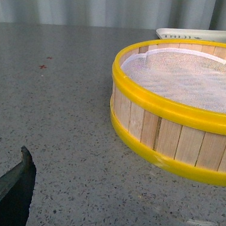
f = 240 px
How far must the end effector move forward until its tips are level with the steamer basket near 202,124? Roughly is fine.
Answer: 7cm.
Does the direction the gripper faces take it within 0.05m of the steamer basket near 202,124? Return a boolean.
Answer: False
